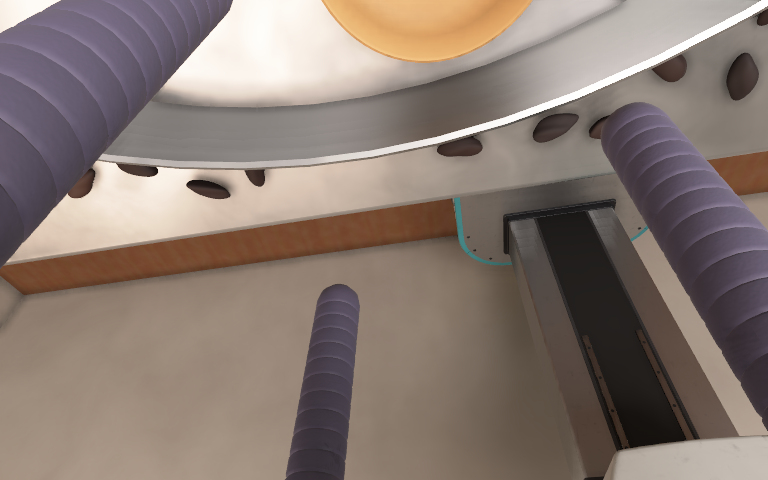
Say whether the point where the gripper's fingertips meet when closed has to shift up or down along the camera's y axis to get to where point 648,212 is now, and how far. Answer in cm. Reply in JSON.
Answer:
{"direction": "down", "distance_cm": 2.0}

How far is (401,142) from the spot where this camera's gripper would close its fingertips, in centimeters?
13.5

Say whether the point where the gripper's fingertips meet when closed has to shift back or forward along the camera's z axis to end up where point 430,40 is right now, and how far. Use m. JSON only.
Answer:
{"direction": "forward", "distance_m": 0.108}

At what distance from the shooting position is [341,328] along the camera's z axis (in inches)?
6.30

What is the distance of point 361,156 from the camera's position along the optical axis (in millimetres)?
272

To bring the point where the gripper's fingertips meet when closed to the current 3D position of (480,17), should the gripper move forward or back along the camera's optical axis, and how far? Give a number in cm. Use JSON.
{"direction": "forward", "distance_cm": 10.3}

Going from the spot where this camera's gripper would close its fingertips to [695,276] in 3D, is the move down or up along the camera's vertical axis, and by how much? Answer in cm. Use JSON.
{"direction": "down", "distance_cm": 3.2}

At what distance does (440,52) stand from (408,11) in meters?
0.03

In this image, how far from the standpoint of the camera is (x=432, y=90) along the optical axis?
0.956ft

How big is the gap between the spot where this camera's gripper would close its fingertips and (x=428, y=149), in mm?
213

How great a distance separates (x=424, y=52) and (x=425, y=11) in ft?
0.09

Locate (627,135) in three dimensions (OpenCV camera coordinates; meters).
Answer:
(0.060, -0.026, 0.112)

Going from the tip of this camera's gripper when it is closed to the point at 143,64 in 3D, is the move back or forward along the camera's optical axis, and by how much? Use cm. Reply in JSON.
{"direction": "back", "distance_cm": 7.3}

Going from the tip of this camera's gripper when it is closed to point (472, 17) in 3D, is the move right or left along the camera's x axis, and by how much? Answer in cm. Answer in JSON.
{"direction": "right", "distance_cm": 4.5}

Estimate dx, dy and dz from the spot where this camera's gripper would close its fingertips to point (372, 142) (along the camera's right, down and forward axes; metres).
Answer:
(-0.010, -0.034, 0.138)

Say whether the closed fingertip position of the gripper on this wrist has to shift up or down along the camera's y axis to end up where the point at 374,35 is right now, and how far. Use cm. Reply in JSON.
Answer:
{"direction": "up", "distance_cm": 8.3}

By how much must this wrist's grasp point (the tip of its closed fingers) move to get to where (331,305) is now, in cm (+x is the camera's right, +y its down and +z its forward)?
(-2.2, 5.0, 2.7)

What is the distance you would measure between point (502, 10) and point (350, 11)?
7.9 cm

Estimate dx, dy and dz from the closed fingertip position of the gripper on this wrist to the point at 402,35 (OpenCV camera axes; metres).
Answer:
(0.007, -0.087, 0.109)

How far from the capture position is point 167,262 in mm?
1620
